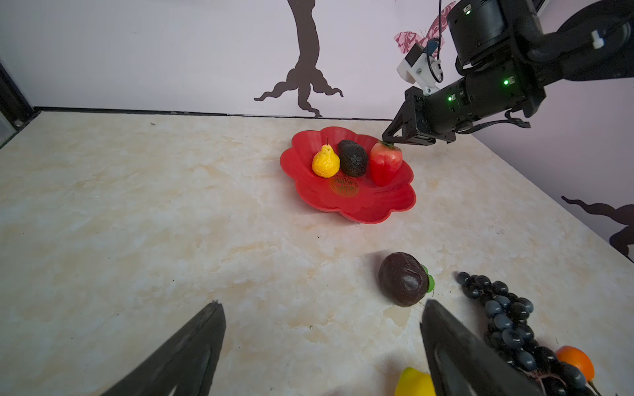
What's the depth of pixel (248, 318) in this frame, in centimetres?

25.6 cm.

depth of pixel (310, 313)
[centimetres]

27.3 cm.

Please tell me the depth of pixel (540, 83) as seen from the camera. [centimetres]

22.0 cm.

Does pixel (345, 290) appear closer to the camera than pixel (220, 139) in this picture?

Yes.

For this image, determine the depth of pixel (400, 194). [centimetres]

40.4 cm.

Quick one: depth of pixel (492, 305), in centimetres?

28.2 cm.

